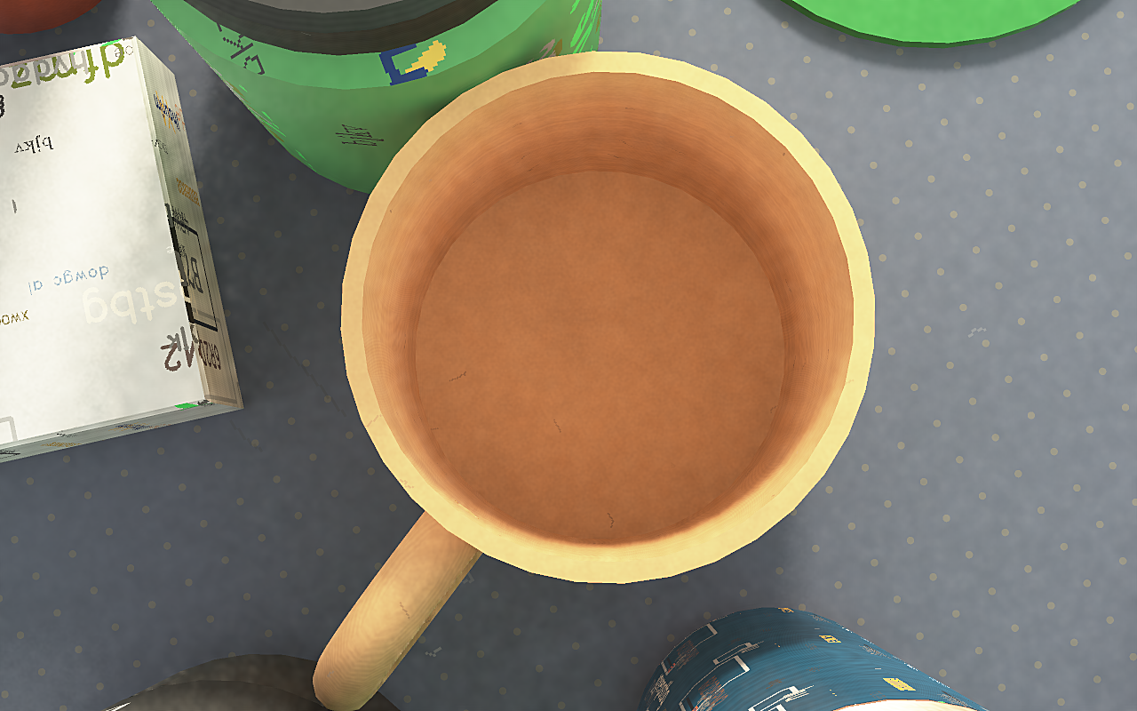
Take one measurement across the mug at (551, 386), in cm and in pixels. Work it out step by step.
Physical size ≈ 7.3 cm
Endpoints: (346, 371), (857, 409)
Apparent size = sqrt((857 - 346)^2 + (409 - 371)^2) = 512 px
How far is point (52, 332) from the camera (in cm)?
28.7
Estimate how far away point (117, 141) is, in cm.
29.0
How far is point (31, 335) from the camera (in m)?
0.287
